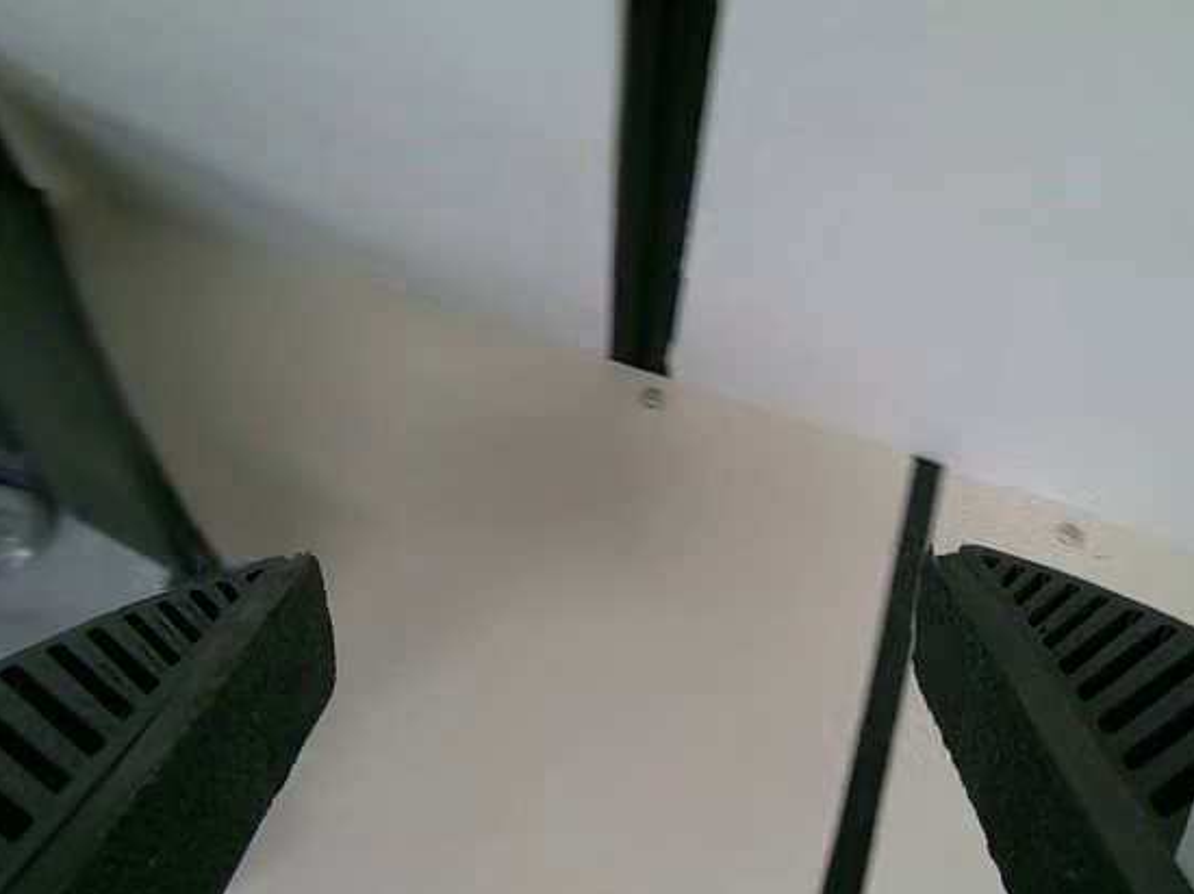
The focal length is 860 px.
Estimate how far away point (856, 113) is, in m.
0.348
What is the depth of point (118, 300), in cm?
51.0
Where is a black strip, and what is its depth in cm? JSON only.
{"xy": [667, 48], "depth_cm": 34.8}
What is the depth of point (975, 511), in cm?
49.6
